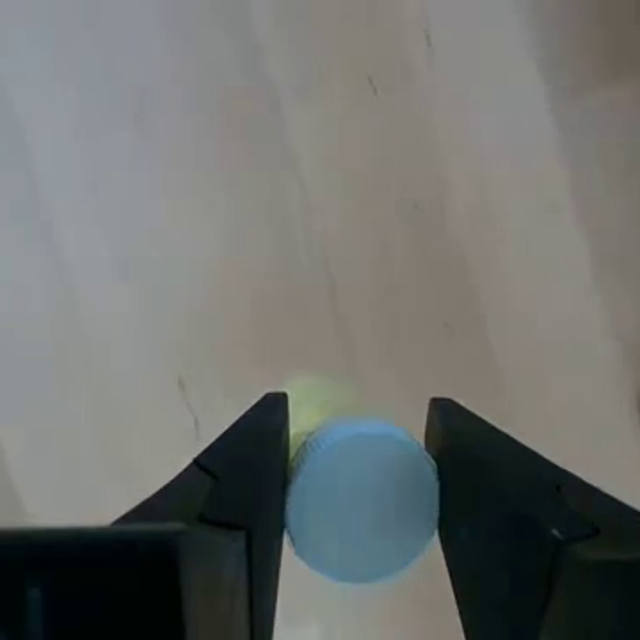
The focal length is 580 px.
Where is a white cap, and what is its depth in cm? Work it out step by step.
Position in the image: (363, 496)
Opposite edges: (362, 418), (362, 582)
Size in pixels = 582 - 418 = 164 px
Real size: about 2.6 cm
Distance from the camera = focal length * real size / size in pixels = 580 * 2.6 / 164 = 9.2 cm
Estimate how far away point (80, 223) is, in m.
0.21
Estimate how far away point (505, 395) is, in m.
0.22
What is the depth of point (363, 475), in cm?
9.1
